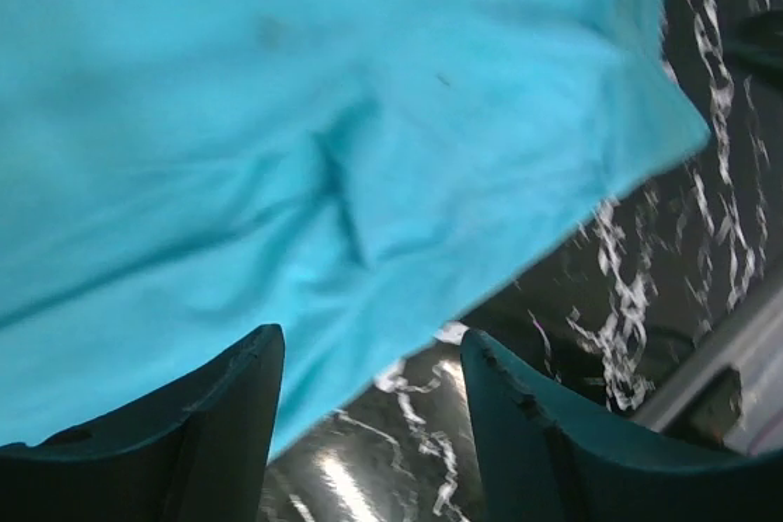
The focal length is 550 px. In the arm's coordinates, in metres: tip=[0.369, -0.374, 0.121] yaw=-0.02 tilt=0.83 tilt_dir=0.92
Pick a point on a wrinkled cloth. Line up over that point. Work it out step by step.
Wrinkled cloth: at (209, 134)
Spot straight below the gripper: (248, 269)
Gap right in the picture ≈ -0.014 m
Gap up in the picture ≈ 0.055 m
Picture right, in the arm's axes = (cos(yaw), sin(yaw)) = (cos(-0.02), sin(-0.02)) = (1.000, -0.020)
Picture up, in the arm's axes = (-sin(yaw), cos(yaw)) = (0.020, 1.000)
Move = gap right × picture right + gap up × picture up = -0.014 × (1.000, -0.020) + 0.055 × (0.020, 1.000) = (-0.013, 0.055) m
Goal = tip + move = (0.369, -0.374) + (-0.013, 0.055) = (0.356, -0.319) m
Length of the move = √((-0.013)² + 0.055²) = 0.057 m
Lined up before moving (within 0.02 m)? 0.057 ≥ 0.02, so no
